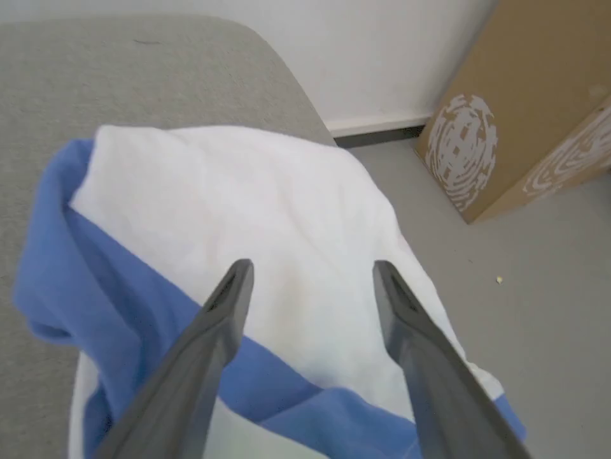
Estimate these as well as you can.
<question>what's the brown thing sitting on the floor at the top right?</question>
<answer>a cardboard box</answer>
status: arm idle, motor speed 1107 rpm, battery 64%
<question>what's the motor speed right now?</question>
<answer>1107 rpm</answer>
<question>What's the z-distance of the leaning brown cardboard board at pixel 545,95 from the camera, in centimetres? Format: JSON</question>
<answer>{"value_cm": 45.7}</answer>
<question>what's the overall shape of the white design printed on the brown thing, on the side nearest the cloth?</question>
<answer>it's roundish, like an oval.</answer>
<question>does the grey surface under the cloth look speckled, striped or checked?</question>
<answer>speckled</answer>
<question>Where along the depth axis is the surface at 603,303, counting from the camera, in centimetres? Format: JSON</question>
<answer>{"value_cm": 59.9}</answer>
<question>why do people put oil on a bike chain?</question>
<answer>it cuts down friction and helps keep the chain from rusting.</answer>
